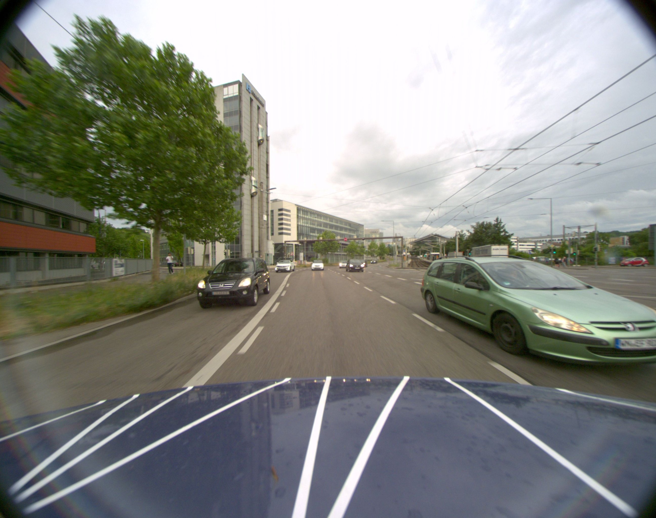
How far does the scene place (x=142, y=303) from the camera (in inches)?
273

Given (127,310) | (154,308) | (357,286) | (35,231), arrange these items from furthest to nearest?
(35,231)
(357,286)
(154,308)
(127,310)

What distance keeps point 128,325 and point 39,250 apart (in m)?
24.4

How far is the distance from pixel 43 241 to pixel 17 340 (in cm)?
2527

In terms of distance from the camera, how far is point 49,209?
21680 millimetres

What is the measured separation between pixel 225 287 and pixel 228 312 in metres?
1.00

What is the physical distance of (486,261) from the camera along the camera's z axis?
39042 millimetres

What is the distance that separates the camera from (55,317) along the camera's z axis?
17.4ft

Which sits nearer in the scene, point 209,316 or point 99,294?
point 209,316

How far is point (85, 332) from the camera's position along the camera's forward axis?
5634mm

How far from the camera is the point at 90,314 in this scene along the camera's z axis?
609 cm

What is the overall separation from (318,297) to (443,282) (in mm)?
5204

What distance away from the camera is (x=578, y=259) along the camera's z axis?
46.8 metres

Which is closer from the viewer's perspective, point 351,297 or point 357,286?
point 351,297

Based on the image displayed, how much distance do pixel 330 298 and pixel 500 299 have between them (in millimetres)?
6522

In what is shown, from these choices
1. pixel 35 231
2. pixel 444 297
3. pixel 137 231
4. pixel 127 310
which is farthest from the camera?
pixel 35 231

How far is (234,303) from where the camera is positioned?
7.01m

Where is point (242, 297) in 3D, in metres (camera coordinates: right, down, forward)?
(-2.71, 1.13, 7.21)

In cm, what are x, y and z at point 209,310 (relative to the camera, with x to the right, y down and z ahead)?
(-399, 164, 769)

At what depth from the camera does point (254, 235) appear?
2179 inches

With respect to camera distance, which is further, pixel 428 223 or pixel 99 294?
pixel 428 223

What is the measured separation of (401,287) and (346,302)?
17.3 feet

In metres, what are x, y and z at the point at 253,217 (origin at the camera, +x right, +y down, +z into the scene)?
(-18.20, -10.54, 55.26)
